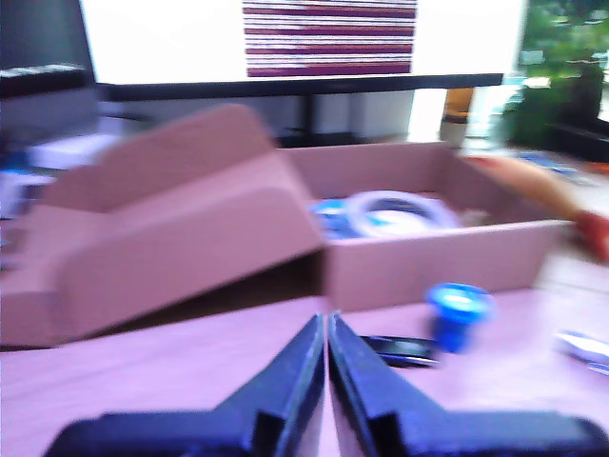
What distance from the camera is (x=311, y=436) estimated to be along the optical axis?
101mm

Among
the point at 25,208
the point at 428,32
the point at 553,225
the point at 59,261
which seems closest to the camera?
the point at 59,261

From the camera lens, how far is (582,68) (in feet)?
2.275

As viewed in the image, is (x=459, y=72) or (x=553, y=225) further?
(x=459, y=72)

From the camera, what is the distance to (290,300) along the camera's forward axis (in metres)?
0.361

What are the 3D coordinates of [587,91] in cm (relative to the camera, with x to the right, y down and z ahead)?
(44.6, -23.9, 70.9)

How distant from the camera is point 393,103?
2.533ft

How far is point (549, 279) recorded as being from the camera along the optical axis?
16.13 inches

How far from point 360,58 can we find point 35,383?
0.490 m

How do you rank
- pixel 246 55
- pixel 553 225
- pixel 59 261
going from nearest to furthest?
pixel 59 261, pixel 553 225, pixel 246 55

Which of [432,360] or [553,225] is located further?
[553,225]

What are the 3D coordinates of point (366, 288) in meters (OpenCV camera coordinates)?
(0.041, 0.040, 0.341)

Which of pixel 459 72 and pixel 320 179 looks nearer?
pixel 320 179

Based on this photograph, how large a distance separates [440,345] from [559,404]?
83 mm

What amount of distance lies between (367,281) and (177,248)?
0.144m

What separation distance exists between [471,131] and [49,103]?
68.5cm

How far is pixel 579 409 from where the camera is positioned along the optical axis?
282mm

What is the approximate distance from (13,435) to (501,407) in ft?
0.968

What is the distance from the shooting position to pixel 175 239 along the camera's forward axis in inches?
11.56

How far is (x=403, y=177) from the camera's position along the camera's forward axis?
21.48 inches

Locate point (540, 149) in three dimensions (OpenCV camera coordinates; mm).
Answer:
(390, -152, 752)

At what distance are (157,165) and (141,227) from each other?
184 mm

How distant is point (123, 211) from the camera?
1.492 ft
